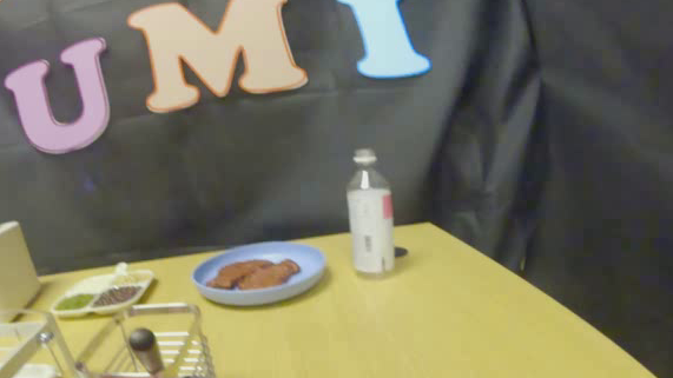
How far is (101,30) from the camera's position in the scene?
2.372ft

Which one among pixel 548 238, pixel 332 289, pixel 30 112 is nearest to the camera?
pixel 332 289

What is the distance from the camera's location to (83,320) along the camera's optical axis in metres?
0.44

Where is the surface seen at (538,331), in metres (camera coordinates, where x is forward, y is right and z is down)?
(0.368, 0.238, 0.161)

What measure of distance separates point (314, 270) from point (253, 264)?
0.10 meters

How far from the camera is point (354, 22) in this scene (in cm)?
82.2

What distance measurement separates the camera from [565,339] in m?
0.35

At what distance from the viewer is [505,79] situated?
0.86 metres

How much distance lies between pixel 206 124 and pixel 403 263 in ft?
1.72

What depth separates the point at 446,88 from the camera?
0.85 meters

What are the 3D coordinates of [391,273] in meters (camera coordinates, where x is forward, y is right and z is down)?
(0.554, 0.084, 0.138)

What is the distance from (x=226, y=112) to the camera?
80.5 centimetres

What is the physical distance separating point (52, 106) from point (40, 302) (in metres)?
0.54

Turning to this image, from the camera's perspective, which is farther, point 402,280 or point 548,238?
point 548,238

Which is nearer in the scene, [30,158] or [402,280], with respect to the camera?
[402,280]

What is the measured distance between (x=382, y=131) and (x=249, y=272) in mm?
485

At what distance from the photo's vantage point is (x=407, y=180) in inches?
34.30

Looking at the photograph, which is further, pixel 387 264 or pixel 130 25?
pixel 130 25

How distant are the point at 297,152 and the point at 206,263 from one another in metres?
0.36

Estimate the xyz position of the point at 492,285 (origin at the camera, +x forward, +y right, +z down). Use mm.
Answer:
(489, 220, 136)

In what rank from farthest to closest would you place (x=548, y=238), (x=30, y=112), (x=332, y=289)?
(x=548, y=238) → (x=30, y=112) → (x=332, y=289)

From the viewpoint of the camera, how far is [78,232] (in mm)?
770

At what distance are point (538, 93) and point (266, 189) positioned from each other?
0.74 meters
